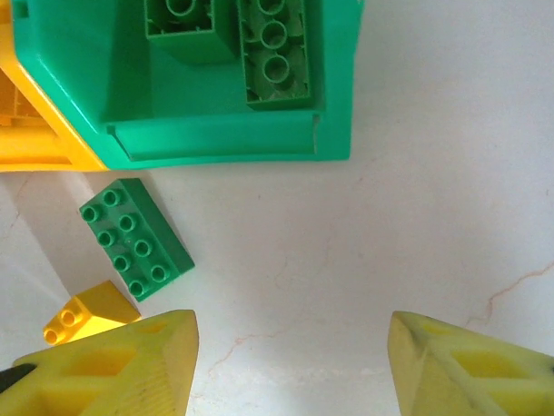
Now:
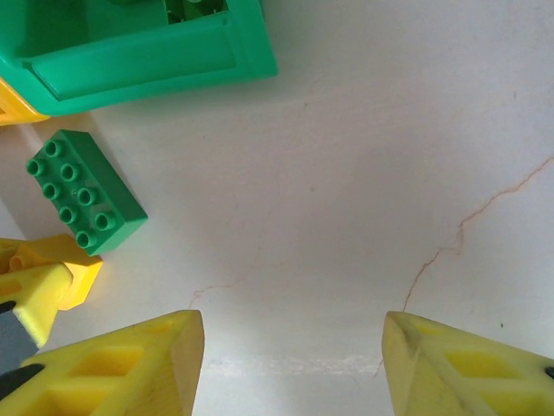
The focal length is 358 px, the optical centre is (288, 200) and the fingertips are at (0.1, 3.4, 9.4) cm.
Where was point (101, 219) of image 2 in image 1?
[157, 271]
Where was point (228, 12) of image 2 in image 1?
[324, 111]
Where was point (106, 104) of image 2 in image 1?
[174, 165]
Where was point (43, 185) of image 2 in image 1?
[97, 233]
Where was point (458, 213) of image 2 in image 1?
[489, 289]
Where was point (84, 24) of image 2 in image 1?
[147, 76]
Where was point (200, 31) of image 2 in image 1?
[286, 121]
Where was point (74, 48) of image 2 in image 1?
[159, 120]
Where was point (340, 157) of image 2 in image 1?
[388, 230]
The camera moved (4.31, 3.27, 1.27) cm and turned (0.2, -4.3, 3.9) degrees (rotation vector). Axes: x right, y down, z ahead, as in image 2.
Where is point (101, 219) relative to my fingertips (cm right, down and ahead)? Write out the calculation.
In image 1: (157, 271)
Lens distortion: small
Corrected for the turn = (157, 271) rotated by (-0.2, 4.3, -3.9) degrees = (192, 278)
Parallax in x = 192 - 101 = 91 px
Pixels from centre = 192 - 288 = -96 px
Depth = (focal length × move right - pixels from centre × move ahead) / parallax = (358 × 4.31 - (-96) × 1.27) / 91 = (1542.98 - (-121.92)) / 91 = 1664.9 / 91 = 18.3 cm
Right of the camera = (x - centre x) × depth / focal length = (101 - 288) × 18.3 / 358 = -9.6 cm
Down from the camera = (y - centre y) × depth / focal length = (219 - 200) × 18.3 / 358 = 1.0 cm
From the fingertips = (right, down, depth) - fingertips = (-9.6, 1.0, 18.3) - (0.1, 3.4, 9.4) = (-9.7, -2.4, 8.9) cm
Between the fingers? no
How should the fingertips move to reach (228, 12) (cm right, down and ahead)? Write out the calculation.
In image 1: (324, 111)
Lens distortion: small
Corrected for the turn = (324, 111) rotated by (-0.2, 4.3, -3.9) degrees = (345, 108)
Parallax in x = 345 - 228 = 117 px
Pixels from centre = 345 - 288 = 57 px
Depth = (focal length × move right - pixels from centre × move ahead) / parallax = (358 × 4.31 - 57 × 1.27) / 117 = (1542.98 - 72.39) / 117 = 1470.59 / 117 = 12.6 cm
Right of the camera = (x - centre x) × depth / focal length = (228 - 288) × 12.6 / 358 = -2.1 cm
Down from the camera = (y - centre y) × depth / focal length = (12 - 200) × 12.6 / 358 = -6.6 cm
From the fingertips = (right, down, depth) - fingertips = (-2.1, -6.6, 12.6) - (0.1, 3.4, 9.4) = (-2.2, -10.0, 3.2) cm
Between the fingers? no
